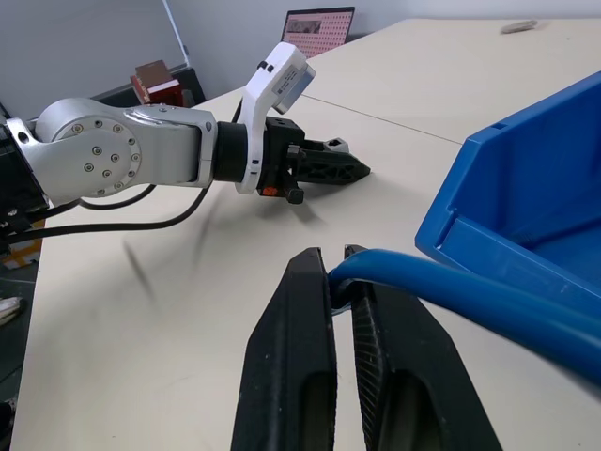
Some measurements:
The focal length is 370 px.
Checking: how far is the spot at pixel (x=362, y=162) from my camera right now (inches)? 14.1 inches.
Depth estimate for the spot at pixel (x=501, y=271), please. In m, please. 0.162 meters.
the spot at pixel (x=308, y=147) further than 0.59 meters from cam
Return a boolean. False
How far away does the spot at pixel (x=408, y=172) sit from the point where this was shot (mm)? 326 millimeters.
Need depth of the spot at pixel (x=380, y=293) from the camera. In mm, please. 71 millimeters.
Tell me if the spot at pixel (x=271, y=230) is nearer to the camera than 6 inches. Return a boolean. False
